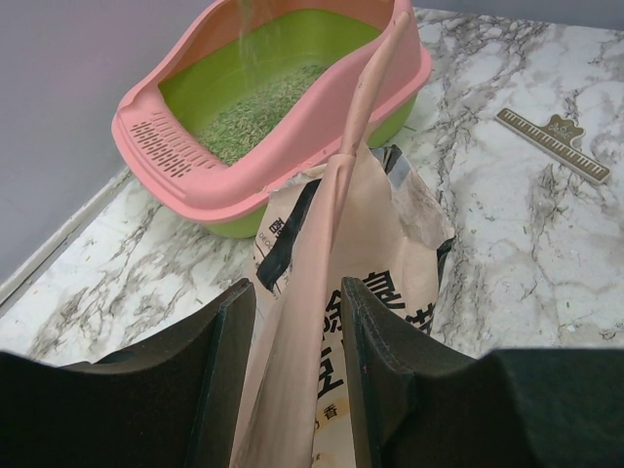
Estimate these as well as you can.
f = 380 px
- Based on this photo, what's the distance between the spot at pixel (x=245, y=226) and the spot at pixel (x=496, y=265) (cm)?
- roughly 26.3 centimetres
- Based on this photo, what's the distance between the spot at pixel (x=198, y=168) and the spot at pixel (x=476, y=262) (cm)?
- roughly 30.1 centimetres
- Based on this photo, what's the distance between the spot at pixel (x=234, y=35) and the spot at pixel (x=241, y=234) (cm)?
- roughly 30.4 centimetres
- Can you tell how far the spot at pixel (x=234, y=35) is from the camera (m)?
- roughly 0.535 metres
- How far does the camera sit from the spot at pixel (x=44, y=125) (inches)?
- roughly 17.8 inches
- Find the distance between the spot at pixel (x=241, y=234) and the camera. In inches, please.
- roughly 16.7 inches
